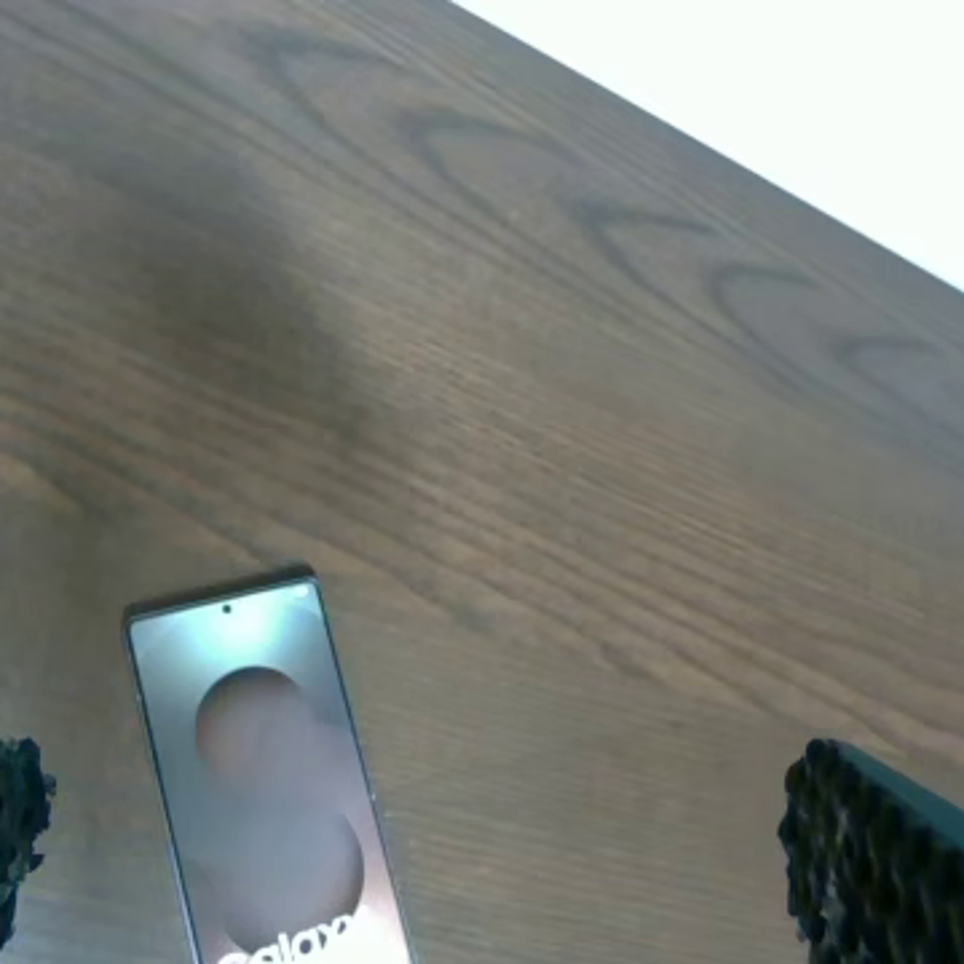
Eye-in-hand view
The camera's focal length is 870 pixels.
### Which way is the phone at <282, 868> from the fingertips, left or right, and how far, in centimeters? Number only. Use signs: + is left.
4.9

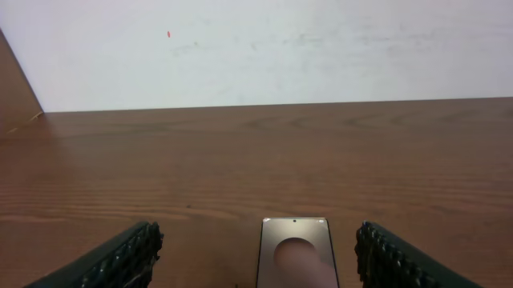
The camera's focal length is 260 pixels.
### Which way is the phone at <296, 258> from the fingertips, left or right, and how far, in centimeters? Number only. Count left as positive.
-3.9

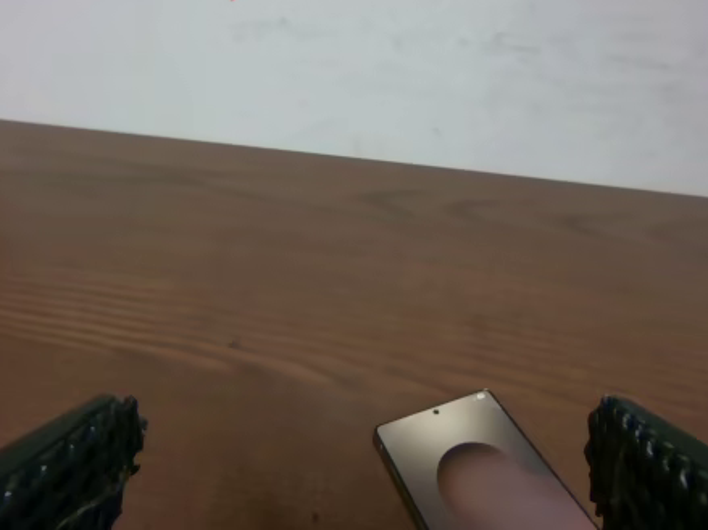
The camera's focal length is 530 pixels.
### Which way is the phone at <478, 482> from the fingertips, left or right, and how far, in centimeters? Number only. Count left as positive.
-5.6

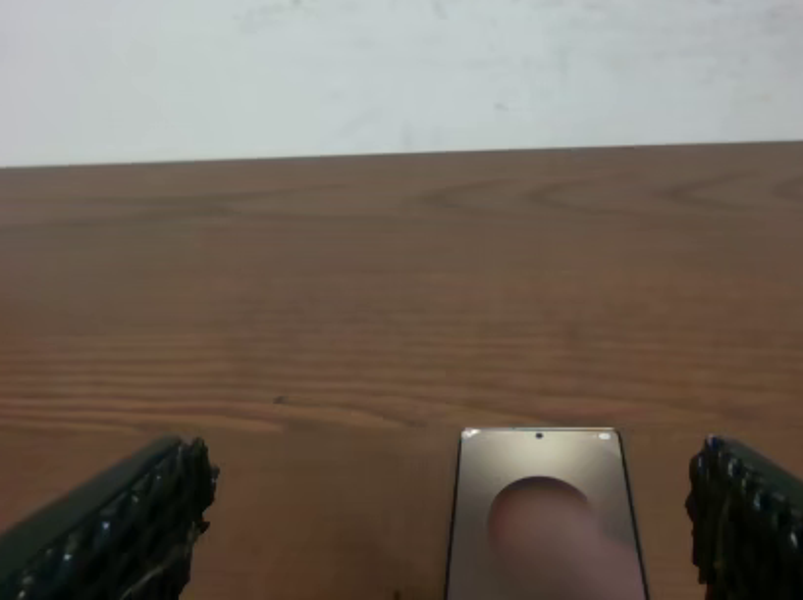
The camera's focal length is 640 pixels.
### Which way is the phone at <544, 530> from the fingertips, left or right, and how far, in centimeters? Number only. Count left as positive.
-3.9

